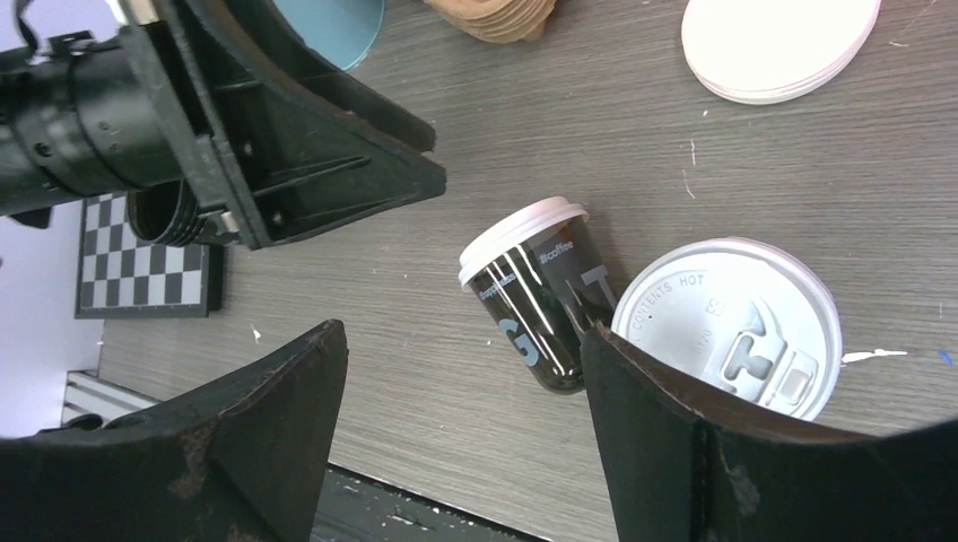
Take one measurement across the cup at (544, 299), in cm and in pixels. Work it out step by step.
Actual size ≈ 7.0 cm
Endpoints: (505, 332), (599, 256)
Size in pixels = sqrt((599 - 505)^2 + (332 - 256)^2) = 121 px
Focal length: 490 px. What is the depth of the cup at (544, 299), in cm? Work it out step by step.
Distance from the camera = focal length * actual size / size in pixels = 490 * 7.0 / 121 = 28.3 cm
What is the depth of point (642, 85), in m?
0.325
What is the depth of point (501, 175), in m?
0.373
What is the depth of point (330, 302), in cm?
45.1
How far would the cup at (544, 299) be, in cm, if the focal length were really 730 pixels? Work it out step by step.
Distance from the camera = focal length * actual size / size in pixels = 730 * 7.0 / 121 = 42.2 cm
